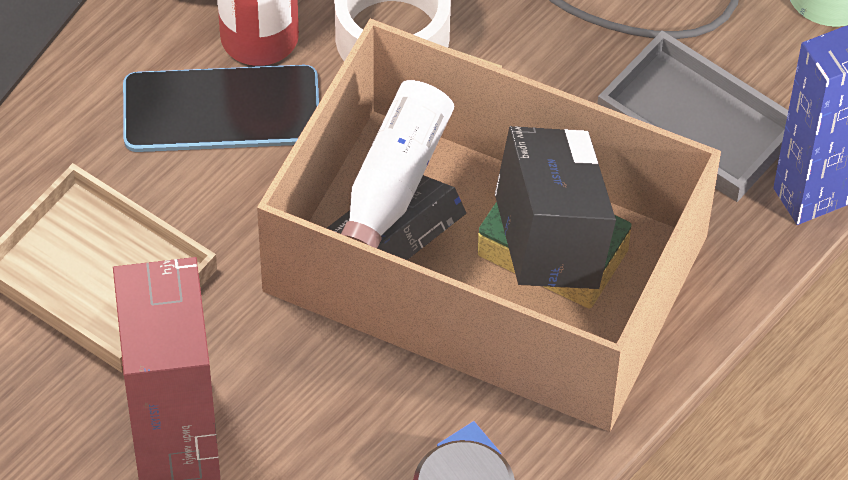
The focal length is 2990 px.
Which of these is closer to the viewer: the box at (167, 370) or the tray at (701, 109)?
The box.
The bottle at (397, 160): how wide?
Approx. 0.04 m.
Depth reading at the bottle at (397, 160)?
Approx. 2.31 m.
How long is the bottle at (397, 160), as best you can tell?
Approx. 0.14 m.
